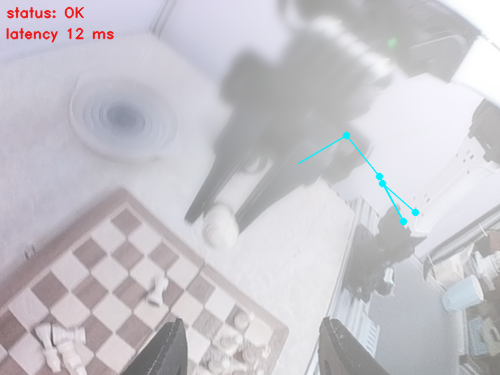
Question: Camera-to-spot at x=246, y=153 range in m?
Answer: Around 0.157 metres.

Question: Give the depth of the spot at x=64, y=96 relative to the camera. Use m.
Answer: It's about 0.403 metres away.

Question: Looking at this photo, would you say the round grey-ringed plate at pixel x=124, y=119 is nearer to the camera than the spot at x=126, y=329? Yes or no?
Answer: No.

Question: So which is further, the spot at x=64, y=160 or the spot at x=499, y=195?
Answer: That would be the spot at x=499, y=195.

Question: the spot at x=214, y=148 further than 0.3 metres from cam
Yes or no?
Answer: Yes.

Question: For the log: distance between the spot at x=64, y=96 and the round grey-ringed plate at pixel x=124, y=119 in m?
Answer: 0.116 metres

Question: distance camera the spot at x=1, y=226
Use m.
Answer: It's roughly 0.246 metres from the lens.

